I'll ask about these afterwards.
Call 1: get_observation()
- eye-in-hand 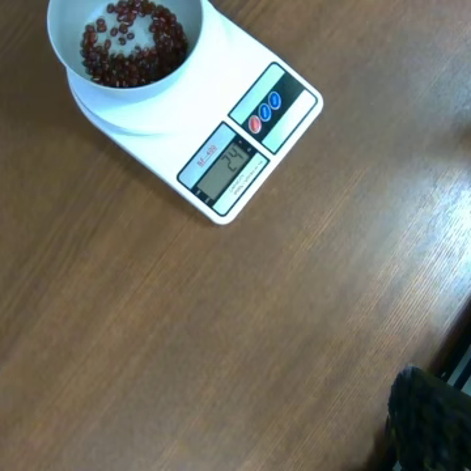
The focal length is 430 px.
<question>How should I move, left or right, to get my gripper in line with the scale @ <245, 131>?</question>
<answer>right</answer>
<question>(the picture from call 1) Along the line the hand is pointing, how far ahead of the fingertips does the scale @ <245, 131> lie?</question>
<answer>~31.2 centimetres</answer>
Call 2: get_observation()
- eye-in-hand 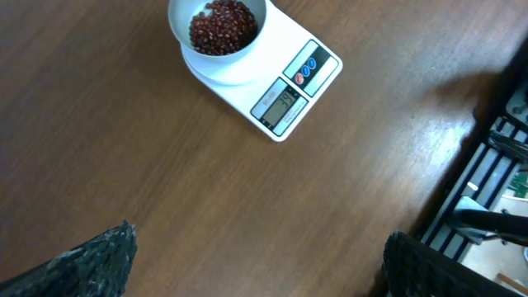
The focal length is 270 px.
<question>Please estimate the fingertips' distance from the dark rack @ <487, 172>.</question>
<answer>~41.2 centimetres</answer>
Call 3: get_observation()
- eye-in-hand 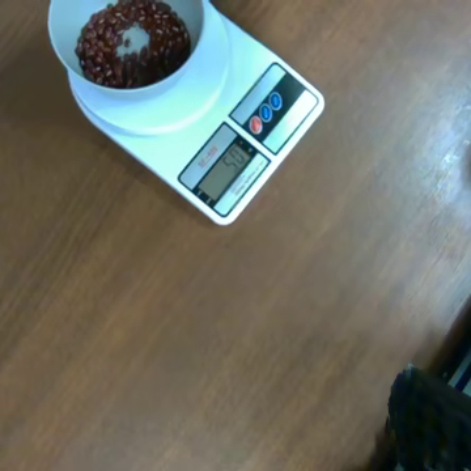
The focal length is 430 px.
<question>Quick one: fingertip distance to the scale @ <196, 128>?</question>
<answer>~30.9 centimetres</answer>
